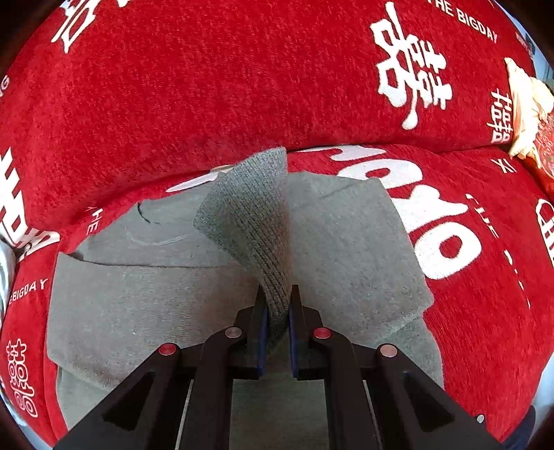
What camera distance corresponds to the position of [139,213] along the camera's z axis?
0.247 metres

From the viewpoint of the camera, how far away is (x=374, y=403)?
0.180 feet

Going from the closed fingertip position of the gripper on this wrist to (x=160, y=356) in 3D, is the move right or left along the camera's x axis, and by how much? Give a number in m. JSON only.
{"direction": "left", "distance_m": 0.044}

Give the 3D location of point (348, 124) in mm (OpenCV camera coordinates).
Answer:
(95, -154, 252)

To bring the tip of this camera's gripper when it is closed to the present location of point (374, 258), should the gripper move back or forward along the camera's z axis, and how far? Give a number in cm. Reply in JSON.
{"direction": "forward", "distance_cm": 3.1}

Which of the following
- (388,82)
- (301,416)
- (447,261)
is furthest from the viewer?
(388,82)

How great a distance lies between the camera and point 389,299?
13.6cm

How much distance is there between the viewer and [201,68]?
0.535 feet

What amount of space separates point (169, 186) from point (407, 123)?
14.73 inches

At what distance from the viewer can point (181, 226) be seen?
0.223 meters

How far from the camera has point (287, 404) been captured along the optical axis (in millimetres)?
115

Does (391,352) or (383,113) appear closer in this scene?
(391,352)

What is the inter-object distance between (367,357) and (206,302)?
13.8 centimetres

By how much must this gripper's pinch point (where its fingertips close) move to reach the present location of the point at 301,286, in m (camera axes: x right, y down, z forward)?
(0.019, 0.005, 0.038)

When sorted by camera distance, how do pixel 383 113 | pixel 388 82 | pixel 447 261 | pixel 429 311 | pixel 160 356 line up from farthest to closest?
1. pixel 383 113
2. pixel 388 82
3. pixel 447 261
4. pixel 429 311
5. pixel 160 356

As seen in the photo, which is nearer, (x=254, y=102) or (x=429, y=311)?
(x=429, y=311)

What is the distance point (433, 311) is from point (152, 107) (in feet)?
1.157

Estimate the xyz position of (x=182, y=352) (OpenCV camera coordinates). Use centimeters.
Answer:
(-3.9, 4.6, 7.0)

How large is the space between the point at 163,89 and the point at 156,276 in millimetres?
203

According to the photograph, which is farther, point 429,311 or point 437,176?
point 437,176

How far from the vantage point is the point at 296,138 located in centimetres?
26.2

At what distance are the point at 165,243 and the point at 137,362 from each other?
0.425ft

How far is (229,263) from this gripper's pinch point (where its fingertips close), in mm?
73

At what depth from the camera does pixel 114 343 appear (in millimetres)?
144

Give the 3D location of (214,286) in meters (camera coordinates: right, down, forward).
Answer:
(-0.056, 0.043, 0.176)

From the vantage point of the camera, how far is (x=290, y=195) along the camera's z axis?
0.227 meters

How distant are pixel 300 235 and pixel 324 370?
138 mm
